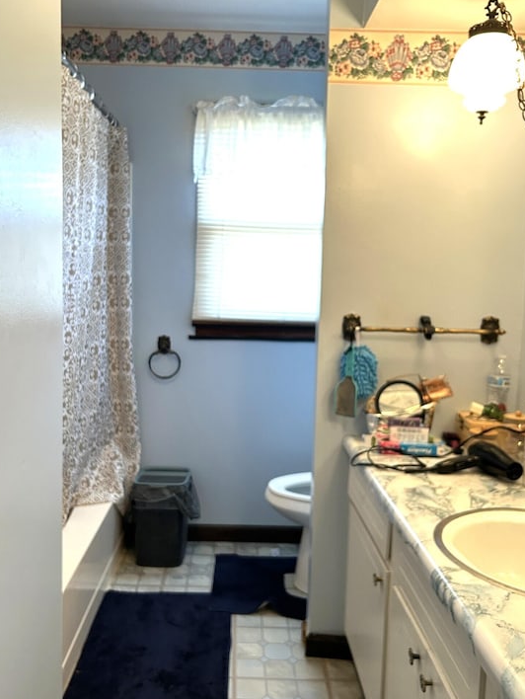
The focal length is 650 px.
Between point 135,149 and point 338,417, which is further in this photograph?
point 135,149

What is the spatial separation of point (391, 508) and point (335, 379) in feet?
2.32

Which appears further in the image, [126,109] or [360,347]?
[126,109]

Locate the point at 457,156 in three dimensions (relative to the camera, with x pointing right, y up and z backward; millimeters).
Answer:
(628, 622, -2110)

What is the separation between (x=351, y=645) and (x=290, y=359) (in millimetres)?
1430

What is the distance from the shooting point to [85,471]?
275 cm

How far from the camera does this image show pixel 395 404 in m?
2.14

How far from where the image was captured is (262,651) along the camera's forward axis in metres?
2.38

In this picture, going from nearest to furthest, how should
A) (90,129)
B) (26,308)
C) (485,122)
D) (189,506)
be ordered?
(26,308), (485,122), (90,129), (189,506)

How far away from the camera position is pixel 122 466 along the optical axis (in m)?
3.03

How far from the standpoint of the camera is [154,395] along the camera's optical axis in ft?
10.6

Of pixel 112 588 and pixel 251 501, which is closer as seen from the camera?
pixel 112 588

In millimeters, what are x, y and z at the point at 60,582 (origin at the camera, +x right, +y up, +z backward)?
(-471, -544, -1521)

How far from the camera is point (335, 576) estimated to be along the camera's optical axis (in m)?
2.32

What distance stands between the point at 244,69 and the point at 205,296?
1093 millimetres

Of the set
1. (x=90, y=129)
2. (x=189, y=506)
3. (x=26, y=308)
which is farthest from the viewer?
(x=189, y=506)

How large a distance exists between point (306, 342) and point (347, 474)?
1072mm

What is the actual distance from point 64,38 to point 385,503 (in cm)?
256

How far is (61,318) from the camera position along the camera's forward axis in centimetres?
144

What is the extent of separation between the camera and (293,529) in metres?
3.31

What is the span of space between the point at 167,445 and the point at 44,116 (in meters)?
2.20

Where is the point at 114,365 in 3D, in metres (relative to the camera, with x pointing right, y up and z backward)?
(-0.70, -0.08, -3.09)

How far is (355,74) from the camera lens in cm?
209
